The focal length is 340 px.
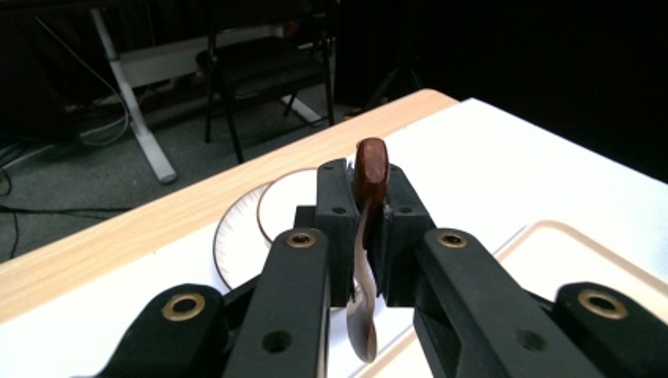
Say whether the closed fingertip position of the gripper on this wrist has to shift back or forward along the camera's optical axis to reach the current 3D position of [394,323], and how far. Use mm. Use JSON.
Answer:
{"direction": "forward", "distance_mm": 206}

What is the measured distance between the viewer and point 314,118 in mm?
1669

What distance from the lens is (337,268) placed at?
86 millimetres

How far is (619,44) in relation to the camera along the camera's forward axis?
88.4 cm

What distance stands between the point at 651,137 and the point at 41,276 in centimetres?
130.1

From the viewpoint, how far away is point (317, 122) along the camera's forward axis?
1.646 m

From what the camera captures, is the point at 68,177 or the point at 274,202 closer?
the point at 274,202

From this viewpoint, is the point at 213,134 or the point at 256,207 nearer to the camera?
the point at 256,207

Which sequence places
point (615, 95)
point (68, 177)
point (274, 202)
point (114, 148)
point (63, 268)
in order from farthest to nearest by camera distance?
point (114, 148), point (68, 177), point (615, 95), point (63, 268), point (274, 202)

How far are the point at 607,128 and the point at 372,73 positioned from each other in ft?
2.883

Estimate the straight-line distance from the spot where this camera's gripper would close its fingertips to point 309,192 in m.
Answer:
0.255

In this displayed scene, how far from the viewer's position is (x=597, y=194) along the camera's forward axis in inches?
18.20

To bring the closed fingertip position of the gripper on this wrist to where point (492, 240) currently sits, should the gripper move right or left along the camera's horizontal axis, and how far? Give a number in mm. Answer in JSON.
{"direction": "right", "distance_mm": 173}

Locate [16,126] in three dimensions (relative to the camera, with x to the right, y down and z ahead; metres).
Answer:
(-1.323, -0.260, 1.414)

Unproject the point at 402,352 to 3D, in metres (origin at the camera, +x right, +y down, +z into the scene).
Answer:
(0.059, 0.142, 0.296)

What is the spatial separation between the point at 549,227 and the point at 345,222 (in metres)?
0.415

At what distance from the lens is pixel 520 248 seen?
1.262 ft

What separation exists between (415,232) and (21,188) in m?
1.748

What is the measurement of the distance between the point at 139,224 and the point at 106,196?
3.582 ft

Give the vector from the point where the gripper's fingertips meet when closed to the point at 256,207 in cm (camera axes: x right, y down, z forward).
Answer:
(-9.9, 1.8, 27.8)

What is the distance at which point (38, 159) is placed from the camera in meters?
1.442

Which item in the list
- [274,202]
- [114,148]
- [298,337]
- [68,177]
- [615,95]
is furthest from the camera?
[114,148]

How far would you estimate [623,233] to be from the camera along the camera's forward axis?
412mm

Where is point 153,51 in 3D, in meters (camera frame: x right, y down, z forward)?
(-0.753, -0.576, 1.416)

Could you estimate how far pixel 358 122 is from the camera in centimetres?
60.3

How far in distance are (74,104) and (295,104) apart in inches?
42.56
